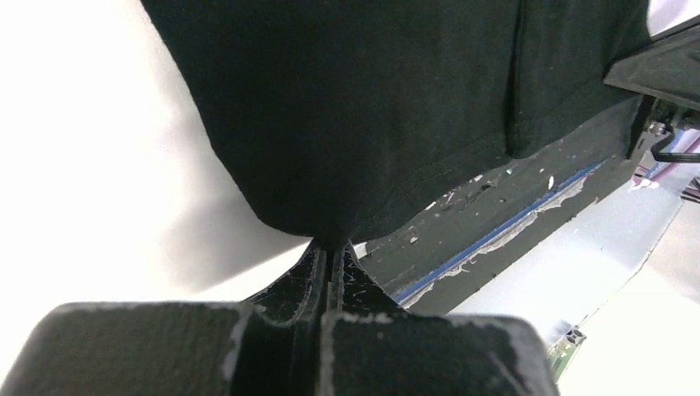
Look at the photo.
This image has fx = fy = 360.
- depth of the spot at pixel (370,50) (m): 0.119
- the spot at pixel (219,194) camera distance (m): 0.120
- the spot at pixel (71,23) observed depth (m): 0.079
- farther item, the spot at pixel (562,82) vs the spot at pixel (326,296): spot at pixel (562,82)
- the spot at pixel (129,94) depth (m): 0.091
- depth at the spot at pixel (646,348) (m): 0.689
